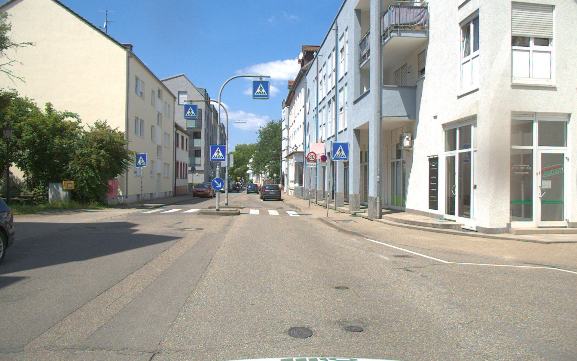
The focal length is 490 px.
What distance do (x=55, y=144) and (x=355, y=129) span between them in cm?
1683

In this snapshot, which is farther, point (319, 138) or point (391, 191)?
point (319, 138)

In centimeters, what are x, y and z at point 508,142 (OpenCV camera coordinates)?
(610, -96, 1378)

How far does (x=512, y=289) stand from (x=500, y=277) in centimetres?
101

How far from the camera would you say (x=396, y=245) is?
12798 millimetres

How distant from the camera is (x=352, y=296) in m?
6.76

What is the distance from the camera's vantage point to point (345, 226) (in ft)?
56.5

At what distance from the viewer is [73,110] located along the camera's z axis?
31.5 metres

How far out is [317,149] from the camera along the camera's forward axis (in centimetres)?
3174

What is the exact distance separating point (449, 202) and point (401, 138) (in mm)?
4171

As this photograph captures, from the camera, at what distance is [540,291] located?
23.6 ft

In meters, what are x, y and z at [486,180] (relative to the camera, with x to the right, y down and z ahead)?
(5.53, 0.07, 13.90)

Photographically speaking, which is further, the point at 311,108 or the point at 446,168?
the point at 311,108

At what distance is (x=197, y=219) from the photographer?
20.6 m

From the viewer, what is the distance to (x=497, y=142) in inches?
541

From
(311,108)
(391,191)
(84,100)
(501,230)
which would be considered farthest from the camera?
(311,108)

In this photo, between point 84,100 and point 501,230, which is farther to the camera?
point 84,100

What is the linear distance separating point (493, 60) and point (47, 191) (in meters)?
24.3

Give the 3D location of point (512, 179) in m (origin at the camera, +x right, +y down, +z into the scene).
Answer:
(6.81, 0.04, 15.10)

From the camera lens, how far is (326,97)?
3208 cm

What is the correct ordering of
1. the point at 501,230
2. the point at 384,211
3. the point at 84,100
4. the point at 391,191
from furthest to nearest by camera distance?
the point at 84,100 > the point at 391,191 > the point at 384,211 > the point at 501,230

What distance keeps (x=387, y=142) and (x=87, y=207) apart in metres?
17.0

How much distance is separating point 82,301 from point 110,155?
22.9m
